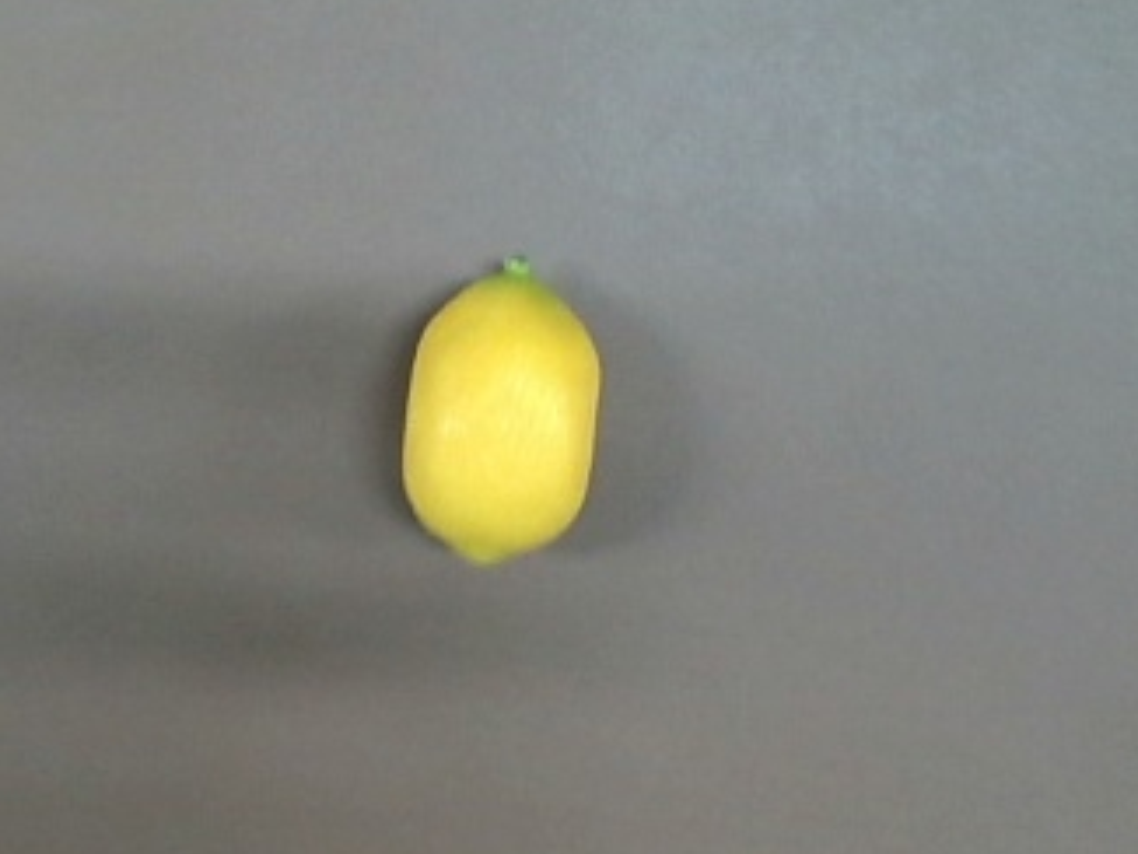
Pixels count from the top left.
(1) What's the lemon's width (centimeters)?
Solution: 5.5
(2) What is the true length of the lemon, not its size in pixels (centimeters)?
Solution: 9.2
